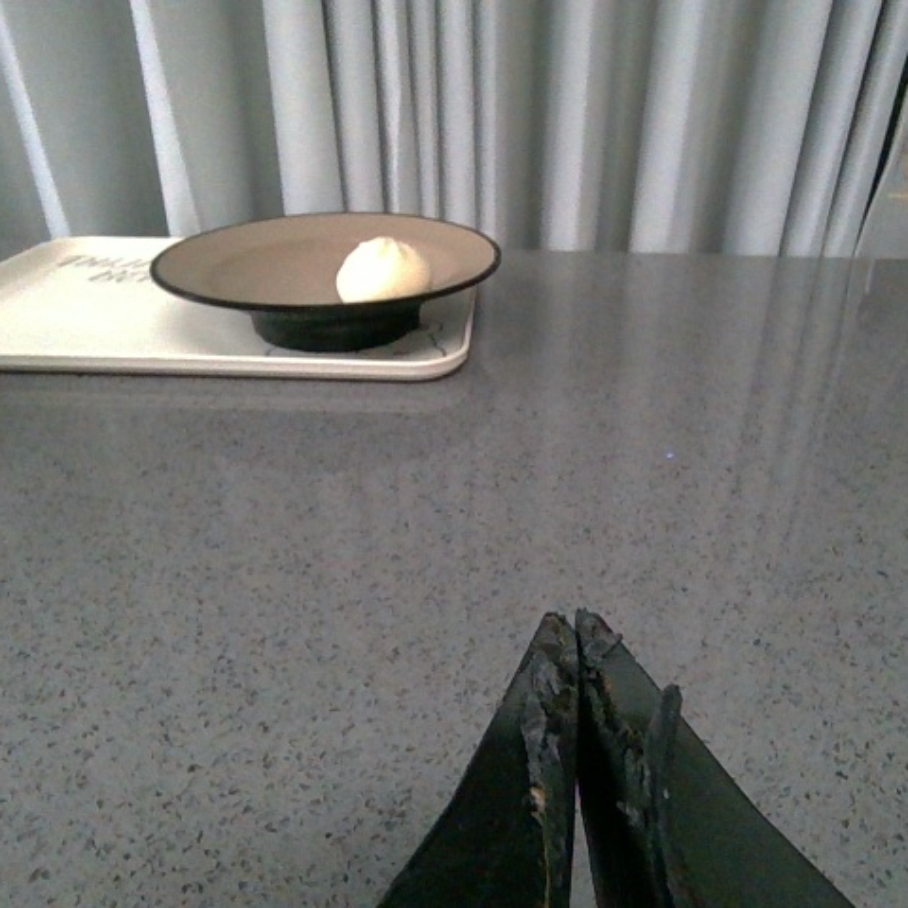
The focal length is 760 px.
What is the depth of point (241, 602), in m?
0.28
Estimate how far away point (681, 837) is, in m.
0.06
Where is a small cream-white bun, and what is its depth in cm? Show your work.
Position in the image: (384, 269)
Endpoints: (338, 273), (426, 262)
Size in the image = √((426 − 338)² + (273 − 262)²) = 89 px
Physical size ≈ 5.4 cm
Depth = focal length × physical size / size in the image = 760 × 5.4 / 89 = 46.1 cm
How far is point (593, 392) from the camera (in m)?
0.45
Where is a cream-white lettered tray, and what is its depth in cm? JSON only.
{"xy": [72, 303], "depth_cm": 56.0}
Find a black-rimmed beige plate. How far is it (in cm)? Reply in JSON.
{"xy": [271, 269], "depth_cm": 54.9}
